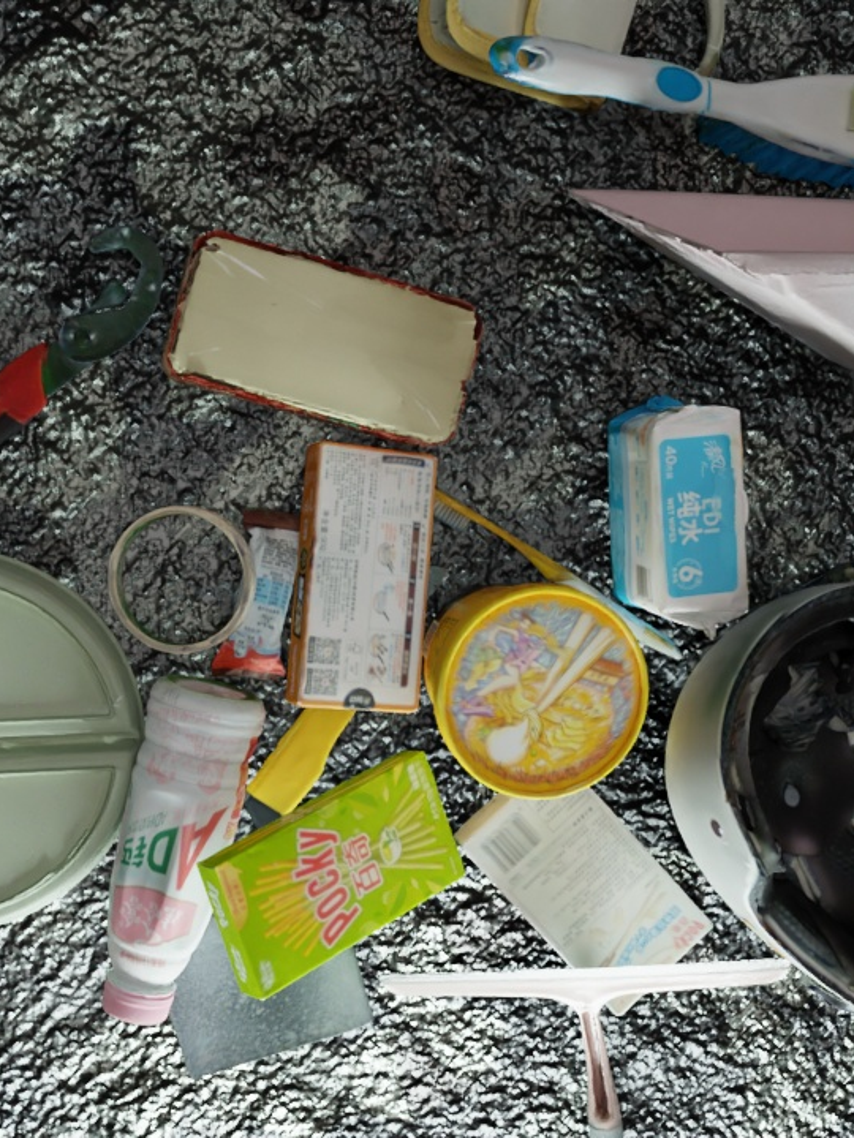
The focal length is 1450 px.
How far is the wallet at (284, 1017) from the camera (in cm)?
88.7
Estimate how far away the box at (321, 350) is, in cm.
81.6
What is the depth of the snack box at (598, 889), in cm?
90.8
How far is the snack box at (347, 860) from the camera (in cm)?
84.9
